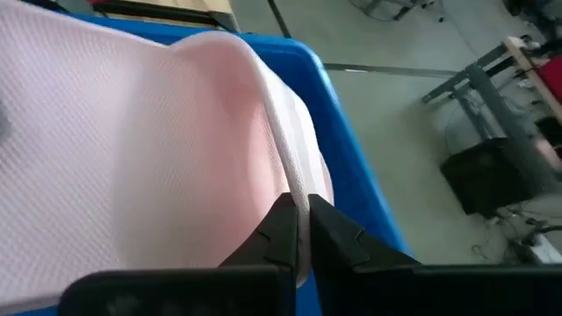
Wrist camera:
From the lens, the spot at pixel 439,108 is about 291.9 centimetres away.
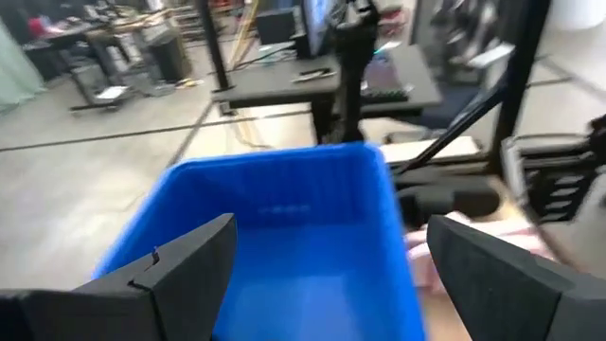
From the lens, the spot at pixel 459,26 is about 166.2 centimetres away.
